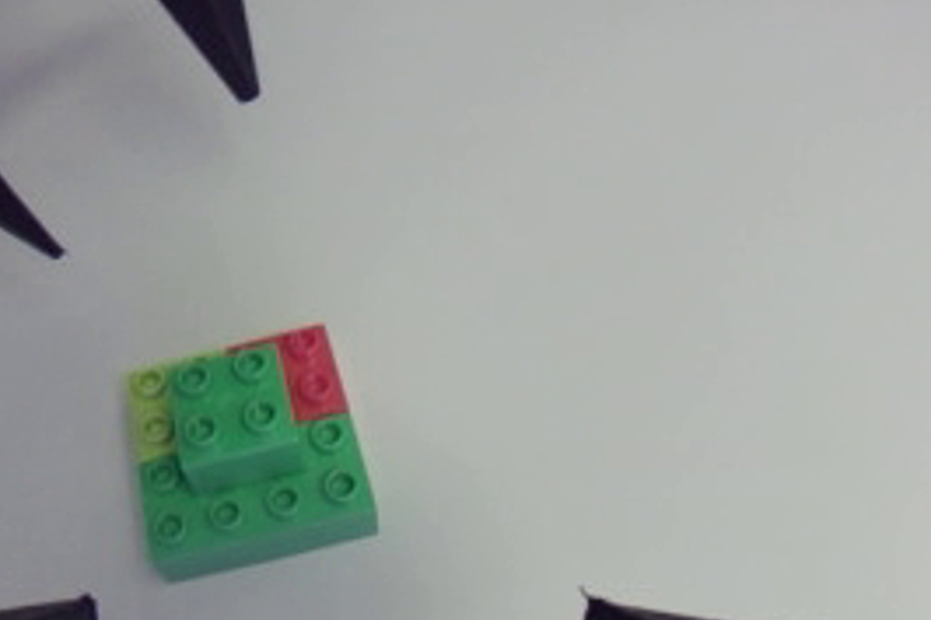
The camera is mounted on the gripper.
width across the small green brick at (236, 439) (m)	0.032
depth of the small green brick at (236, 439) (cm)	20.6
